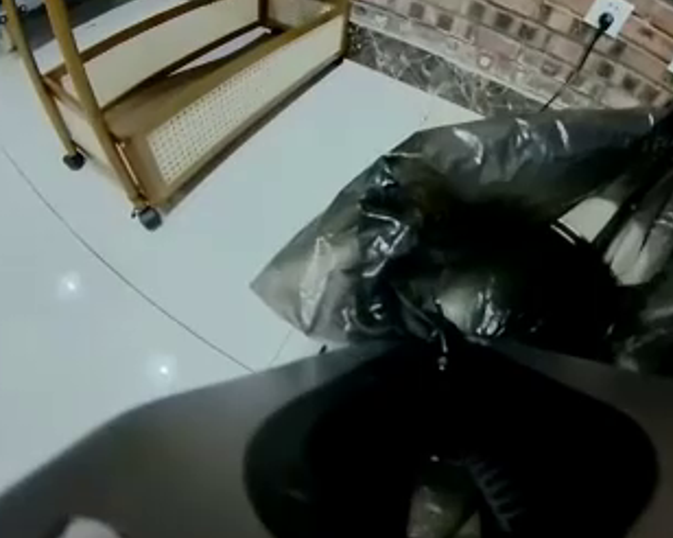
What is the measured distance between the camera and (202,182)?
61.2 cm

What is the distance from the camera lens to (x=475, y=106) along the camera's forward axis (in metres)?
0.755

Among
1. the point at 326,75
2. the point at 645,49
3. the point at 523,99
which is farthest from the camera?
the point at 326,75

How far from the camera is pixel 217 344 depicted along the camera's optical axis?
19.51 inches

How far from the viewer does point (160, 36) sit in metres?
0.601

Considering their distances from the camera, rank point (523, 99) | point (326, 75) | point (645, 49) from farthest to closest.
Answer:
1. point (326, 75)
2. point (523, 99)
3. point (645, 49)

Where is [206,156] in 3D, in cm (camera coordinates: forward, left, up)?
(57.4, 23.9, 18.8)

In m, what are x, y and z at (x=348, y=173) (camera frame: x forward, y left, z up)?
(0.642, -0.019, 0.186)

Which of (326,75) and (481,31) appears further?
(326,75)

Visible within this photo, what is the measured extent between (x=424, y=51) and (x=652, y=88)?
59.8cm

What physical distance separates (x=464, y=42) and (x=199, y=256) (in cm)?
75.3

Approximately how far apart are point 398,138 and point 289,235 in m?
0.339

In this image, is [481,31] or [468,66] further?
[468,66]

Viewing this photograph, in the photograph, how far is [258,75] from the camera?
56.0 cm

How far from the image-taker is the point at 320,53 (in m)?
0.686

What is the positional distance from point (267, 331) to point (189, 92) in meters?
0.370

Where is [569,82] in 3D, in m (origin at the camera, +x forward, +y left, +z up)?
(0.573, -0.551, 0.435)

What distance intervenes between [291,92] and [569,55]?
0.669 m

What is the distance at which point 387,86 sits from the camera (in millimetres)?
793

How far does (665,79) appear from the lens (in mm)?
427

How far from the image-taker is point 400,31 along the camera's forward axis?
2.304 feet

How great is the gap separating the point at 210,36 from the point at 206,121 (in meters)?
0.392

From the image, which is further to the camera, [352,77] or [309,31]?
[352,77]
